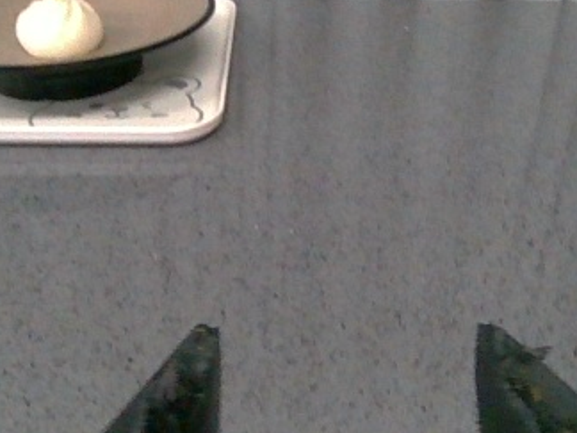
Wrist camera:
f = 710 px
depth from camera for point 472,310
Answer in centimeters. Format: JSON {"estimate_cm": 31.8}
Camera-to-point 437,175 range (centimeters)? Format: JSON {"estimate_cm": 41.6}
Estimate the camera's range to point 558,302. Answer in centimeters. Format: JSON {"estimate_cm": 32.4}
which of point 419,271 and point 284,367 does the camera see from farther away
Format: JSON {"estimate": "point 419,271"}
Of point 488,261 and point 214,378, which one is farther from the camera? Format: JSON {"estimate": "point 488,261"}
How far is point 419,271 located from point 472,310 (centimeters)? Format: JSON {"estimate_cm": 3.3}
